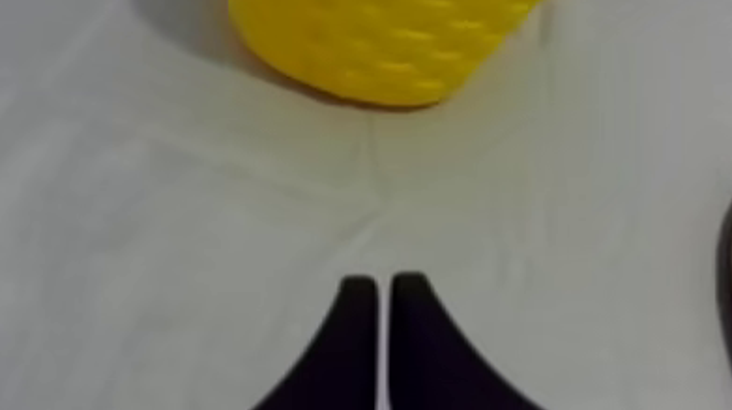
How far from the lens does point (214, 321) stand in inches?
12.19

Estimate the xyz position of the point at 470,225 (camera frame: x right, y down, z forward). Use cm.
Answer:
(5.5, 1.1, 37.9)

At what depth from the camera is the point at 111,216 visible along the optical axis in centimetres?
33.3

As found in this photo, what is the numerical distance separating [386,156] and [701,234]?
0.20m

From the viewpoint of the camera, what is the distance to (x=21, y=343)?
0.919ft

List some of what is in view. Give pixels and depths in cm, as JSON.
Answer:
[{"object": "basket", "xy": [382, 0], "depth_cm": 34.1}]

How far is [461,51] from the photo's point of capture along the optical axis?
377mm

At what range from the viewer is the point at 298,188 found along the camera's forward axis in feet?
1.21

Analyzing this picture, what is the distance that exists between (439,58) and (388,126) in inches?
2.12

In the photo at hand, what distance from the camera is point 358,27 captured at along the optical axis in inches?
14.14

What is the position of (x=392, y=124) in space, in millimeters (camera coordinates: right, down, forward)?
(15, -46, 417)

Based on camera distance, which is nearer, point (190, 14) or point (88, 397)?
point (88, 397)

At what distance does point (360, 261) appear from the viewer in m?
0.35

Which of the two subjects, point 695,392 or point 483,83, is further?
point 483,83

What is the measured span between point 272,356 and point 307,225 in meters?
0.07

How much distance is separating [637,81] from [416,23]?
0.762 feet

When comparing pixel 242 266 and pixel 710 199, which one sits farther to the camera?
pixel 710 199

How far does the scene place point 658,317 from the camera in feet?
1.19
